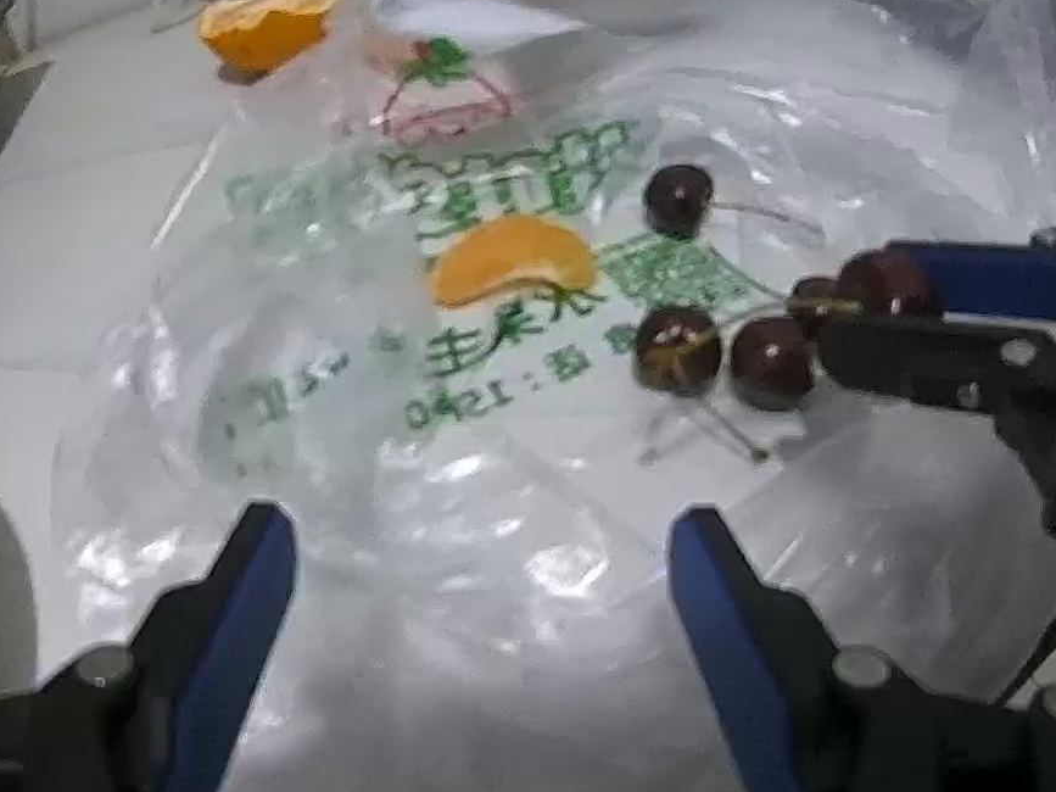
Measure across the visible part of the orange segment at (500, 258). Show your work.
Physical size ~ 5.7 cm
Opposite edges: (433, 268), (588, 246)
Size in pixels = sqrt((588 - 433)**2 + (268 - 246)**2) = 157 px
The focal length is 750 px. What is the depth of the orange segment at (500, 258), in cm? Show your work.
Depth = focal length * physical size / size in pixels = 750 * 5.7 / 157 = 27.2 cm
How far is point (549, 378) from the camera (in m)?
0.24
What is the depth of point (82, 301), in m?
0.29
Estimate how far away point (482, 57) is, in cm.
26.6
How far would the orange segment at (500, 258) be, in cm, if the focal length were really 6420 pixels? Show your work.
Depth = focal length * physical size / size in pixels = 6420 * 5.7 / 157 = 233.1 cm
